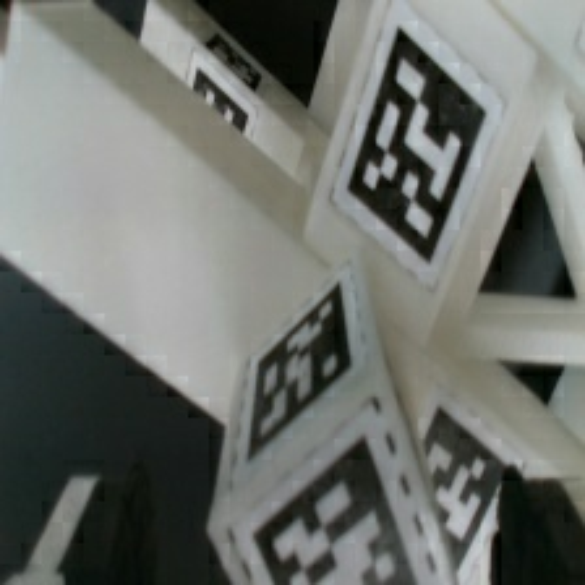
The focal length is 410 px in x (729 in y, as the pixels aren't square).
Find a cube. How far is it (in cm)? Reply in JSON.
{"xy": [322, 479], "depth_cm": 6.1}
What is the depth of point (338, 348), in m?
0.067
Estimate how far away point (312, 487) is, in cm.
6.1
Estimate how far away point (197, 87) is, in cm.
14.8
